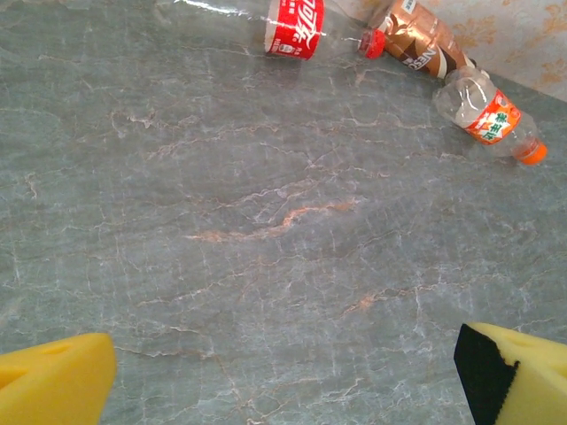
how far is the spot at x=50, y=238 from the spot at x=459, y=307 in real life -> 0.404 m
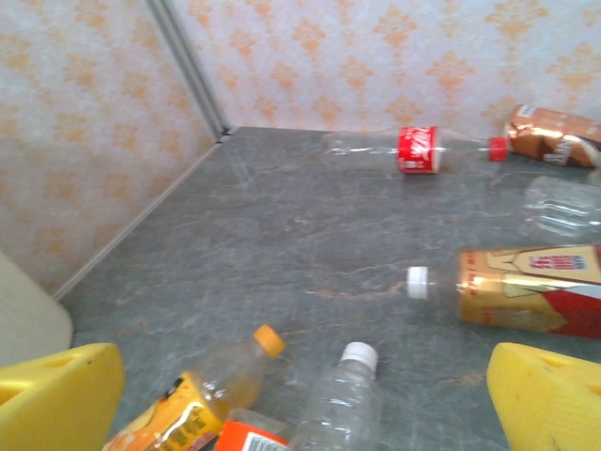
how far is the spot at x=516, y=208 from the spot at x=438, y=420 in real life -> 0.257 m
